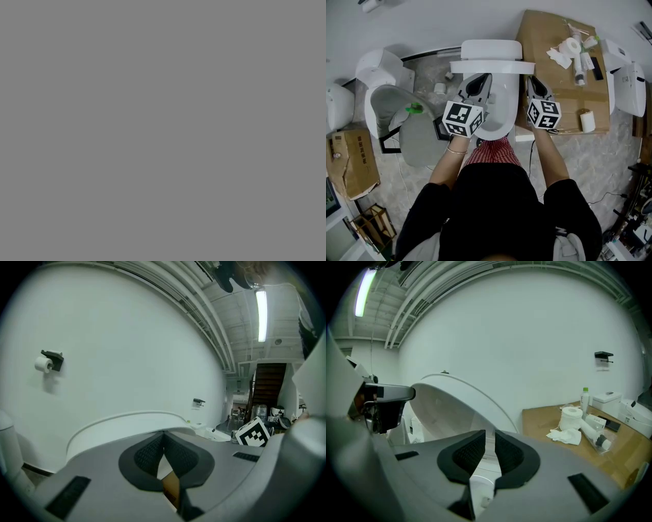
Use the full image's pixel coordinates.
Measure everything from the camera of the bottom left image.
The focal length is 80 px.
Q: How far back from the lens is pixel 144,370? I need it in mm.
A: ~694 mm
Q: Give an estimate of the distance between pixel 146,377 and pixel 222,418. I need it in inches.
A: ~153.9 in
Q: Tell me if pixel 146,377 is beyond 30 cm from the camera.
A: yes
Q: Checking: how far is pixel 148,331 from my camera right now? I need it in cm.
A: ~68.8 cm
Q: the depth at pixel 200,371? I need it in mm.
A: ~1367 mm
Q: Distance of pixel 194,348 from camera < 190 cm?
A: yes
